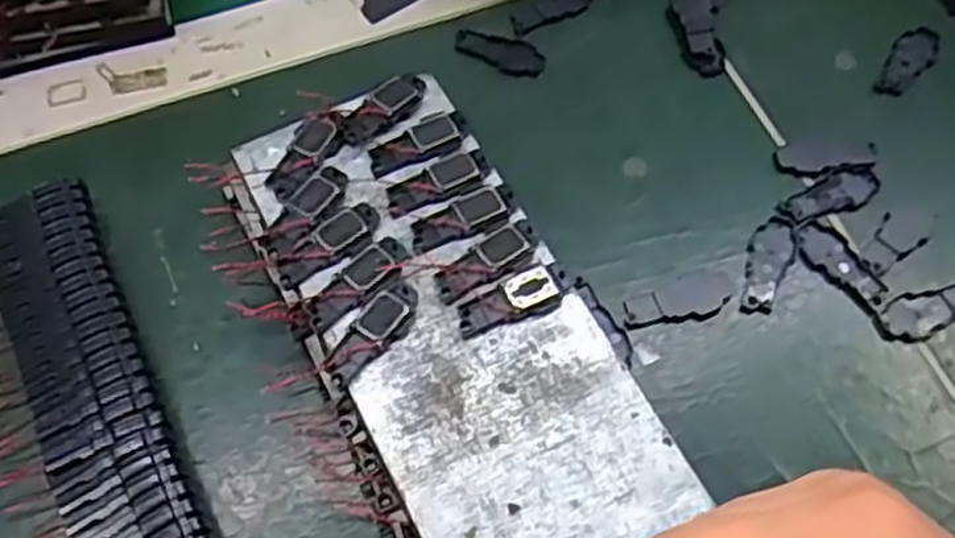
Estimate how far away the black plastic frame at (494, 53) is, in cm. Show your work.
Edges: (454, 45), (545, 63)
Actual size ≈ 3.9 cm
Size in pixels = √((545 - 454)² + (63 - 45)²) = 93 px
Focal length ≈ 880 px
Distance = focal length · actual size / size in pixels = 880 · 3.9 / 93 = 36.9 cm
